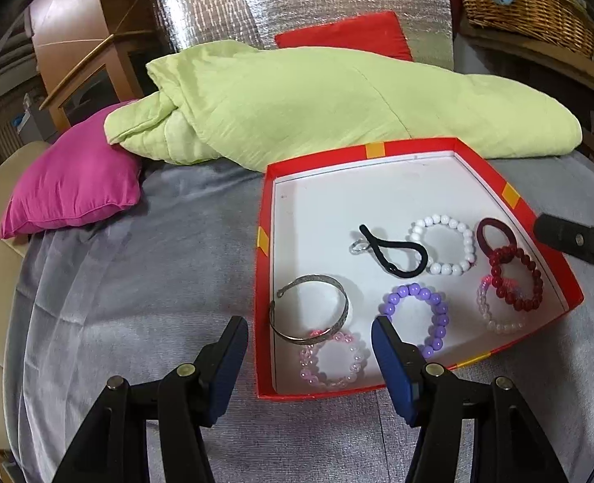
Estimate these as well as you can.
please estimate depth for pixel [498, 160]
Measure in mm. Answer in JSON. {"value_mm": 276}
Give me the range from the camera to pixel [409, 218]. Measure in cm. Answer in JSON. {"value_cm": 23.1}
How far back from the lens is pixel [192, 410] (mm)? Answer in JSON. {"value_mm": 60}
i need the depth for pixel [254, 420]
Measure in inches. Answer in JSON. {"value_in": 5.7}
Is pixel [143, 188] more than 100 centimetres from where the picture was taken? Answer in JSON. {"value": false}
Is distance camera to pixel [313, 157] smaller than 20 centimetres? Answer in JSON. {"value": false}
